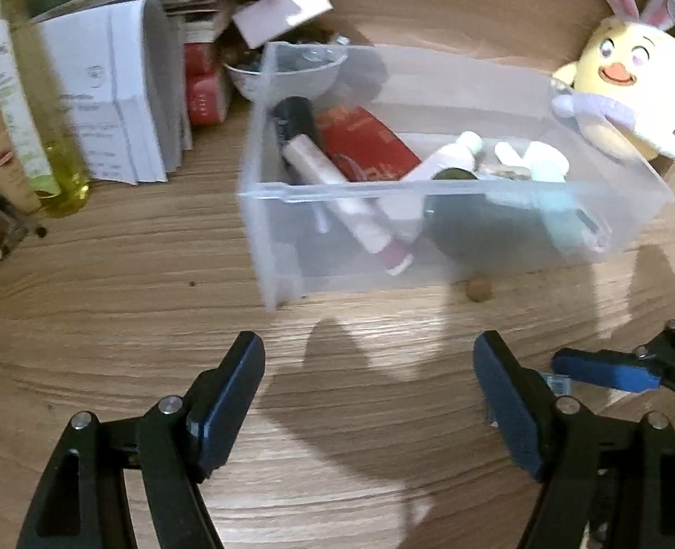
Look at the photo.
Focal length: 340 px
The wooden desk near x=92, y=310 appears at a camera distance of sixteen centimetres.
From the viewpoint of this photo, the surface at x=460, y=215 is thirteen centimetres away.
From the camera's viewpoint, the farther of the surface at x=470, y=3 and the surface at x=503, y=478 is the surface at x=470, y=3.
Of the surface at x=461, y=346 and the surface at x=227, y=92, the lower depth value goes to the surface at x=461, y=346.
The surface at x=366, y=194 sits eleven centimetres from the camera.
From the lens, the surface at x=555, y=337 is about sixteen centimetres away.
